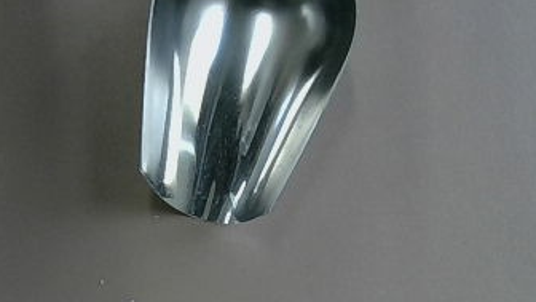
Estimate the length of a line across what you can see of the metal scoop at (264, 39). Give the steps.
True span ~ 9.5 cm
Edge pixels: (149, 25), (348, 50)
Span in the image = sqrt((348 - 149)**2 + (50 - 25)**2) = 201 px
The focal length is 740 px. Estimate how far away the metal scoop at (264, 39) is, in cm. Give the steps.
Distance from the camera = focal length * true span / span in the image = 740 * 9.5 / 201 = 35.0 cm
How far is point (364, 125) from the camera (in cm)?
38.5
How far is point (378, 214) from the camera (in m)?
0.382
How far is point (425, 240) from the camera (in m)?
0.381
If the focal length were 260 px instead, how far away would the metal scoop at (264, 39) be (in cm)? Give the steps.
Distance from the camera = focal length * true span / span in the image = 260 * 9.5 / 201 = 12.3 cm
